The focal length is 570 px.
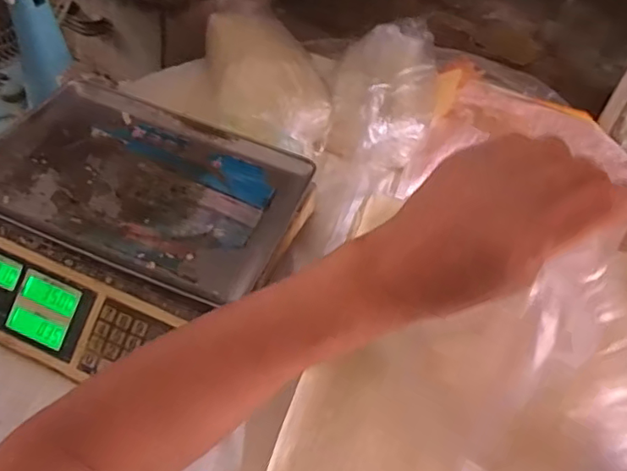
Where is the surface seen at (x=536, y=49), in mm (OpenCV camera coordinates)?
(488, -408, 1280)

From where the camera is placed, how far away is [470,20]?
132.4 centimetres

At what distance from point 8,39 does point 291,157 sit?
0.517 metres

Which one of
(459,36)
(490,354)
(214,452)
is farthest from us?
(459,36)

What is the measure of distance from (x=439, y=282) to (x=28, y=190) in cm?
46.9

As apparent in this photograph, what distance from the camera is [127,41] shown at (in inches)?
37.42

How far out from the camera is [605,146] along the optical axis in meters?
0.881

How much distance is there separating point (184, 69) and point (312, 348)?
27.59 inches

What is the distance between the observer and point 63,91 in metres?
0.675

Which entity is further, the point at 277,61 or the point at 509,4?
the point at 509,4

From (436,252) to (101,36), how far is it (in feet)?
2.963

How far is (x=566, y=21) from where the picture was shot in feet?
4.038

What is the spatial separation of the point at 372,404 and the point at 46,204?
0.389 metres

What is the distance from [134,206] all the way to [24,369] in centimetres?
19.3

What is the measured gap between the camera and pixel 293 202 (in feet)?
2.017

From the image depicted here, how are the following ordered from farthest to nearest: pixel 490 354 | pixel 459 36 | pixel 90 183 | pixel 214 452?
pixel 459 36, pixel 90 183, pixel 214 452, pixel 490 354

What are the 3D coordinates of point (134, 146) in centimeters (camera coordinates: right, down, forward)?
(-20.8, -10.3, 65.5)

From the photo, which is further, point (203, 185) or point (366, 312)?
point (203, 185)

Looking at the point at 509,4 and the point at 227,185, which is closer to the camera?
the point at 227,185

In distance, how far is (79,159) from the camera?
617mm

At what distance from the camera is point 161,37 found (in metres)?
0.912

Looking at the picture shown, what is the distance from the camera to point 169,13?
2.944 feet

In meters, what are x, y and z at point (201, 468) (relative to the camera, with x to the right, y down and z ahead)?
(-0.103, 0.214, 0.520)
